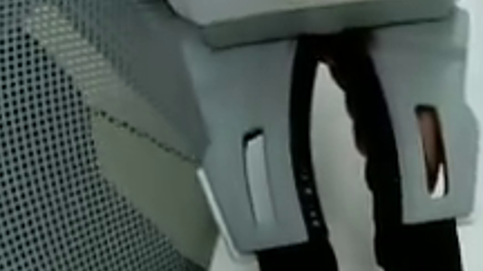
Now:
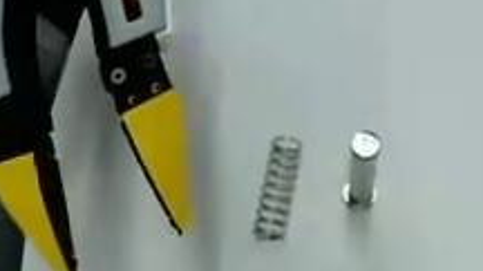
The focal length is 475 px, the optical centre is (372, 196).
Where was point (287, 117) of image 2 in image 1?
out of view
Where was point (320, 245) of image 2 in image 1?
out of view
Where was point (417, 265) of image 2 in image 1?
out of view
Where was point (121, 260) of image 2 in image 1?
out of view
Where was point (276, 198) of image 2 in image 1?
out of view
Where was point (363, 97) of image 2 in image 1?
out of view
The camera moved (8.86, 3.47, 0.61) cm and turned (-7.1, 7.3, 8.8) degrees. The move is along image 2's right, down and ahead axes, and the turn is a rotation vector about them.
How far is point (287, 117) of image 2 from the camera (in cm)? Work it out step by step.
In image 1: out of view, so can't triangulate
Depth ≈ 25.2 cm
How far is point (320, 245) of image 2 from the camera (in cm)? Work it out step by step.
In image 1: out of view, so can't triangulate
Depth ≈ 22.7 cm
